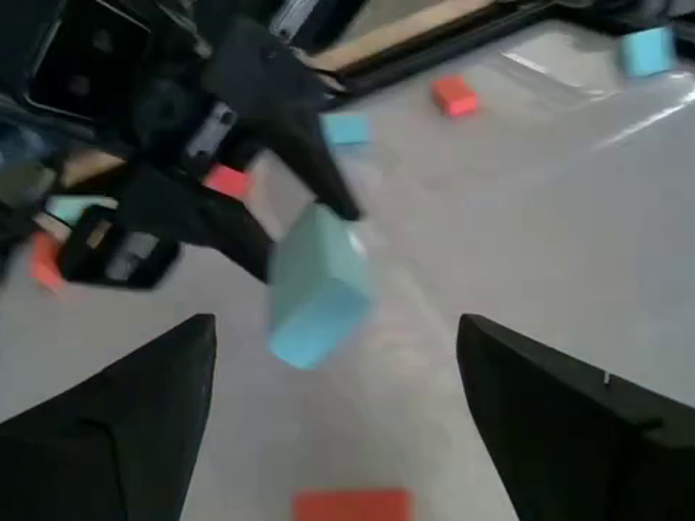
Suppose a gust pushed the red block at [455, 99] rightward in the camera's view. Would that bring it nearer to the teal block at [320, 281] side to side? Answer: no
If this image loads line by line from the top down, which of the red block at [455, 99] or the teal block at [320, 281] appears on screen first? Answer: the red block
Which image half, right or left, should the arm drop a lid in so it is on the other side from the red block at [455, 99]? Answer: left
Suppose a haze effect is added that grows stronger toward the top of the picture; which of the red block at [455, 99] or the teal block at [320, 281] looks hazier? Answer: the red block
